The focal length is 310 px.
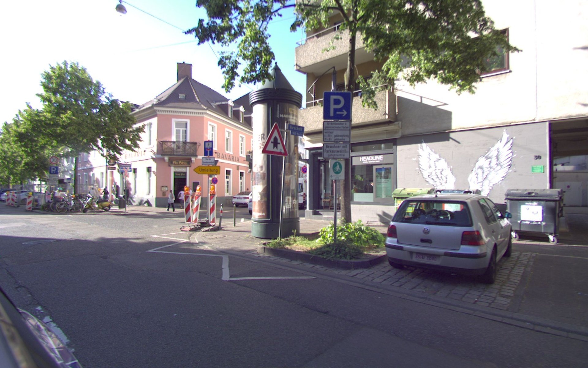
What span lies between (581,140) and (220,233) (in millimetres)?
16830

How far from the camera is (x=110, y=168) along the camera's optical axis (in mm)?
31300

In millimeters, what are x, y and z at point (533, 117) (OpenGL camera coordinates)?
(7433, 1917, -9288)

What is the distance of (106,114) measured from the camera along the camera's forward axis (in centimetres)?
2478

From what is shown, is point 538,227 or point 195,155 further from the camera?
point 195,155

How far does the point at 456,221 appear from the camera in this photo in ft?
15.5

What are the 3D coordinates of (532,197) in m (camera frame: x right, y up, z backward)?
(6.66, -0.40, -8.40)

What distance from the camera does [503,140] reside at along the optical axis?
9729 millimetres

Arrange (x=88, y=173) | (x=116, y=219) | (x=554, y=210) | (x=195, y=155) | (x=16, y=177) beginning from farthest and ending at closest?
(x=16, y=177) → (x=88, y=173) → (x=195, y=155) → (x=116, y=219) → (x=554, y=210)

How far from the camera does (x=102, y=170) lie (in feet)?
114

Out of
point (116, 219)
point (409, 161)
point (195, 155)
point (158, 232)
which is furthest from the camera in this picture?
point (195, 155)

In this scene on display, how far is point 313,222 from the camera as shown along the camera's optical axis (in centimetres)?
1362

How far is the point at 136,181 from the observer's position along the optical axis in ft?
94.0

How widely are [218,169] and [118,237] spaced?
14.0 ft

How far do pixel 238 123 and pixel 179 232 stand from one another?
24948 mm

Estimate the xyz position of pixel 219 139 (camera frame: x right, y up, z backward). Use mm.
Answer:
(-6739, 4119, -29563)

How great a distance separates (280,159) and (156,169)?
2009 centimetres

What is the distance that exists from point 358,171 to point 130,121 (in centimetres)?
1962

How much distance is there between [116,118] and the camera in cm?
2484

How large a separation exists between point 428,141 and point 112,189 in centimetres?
3107

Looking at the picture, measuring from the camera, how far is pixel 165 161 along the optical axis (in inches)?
1021

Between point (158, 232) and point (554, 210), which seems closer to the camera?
point (554, 210)

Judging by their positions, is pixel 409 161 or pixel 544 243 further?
pixel 409 161
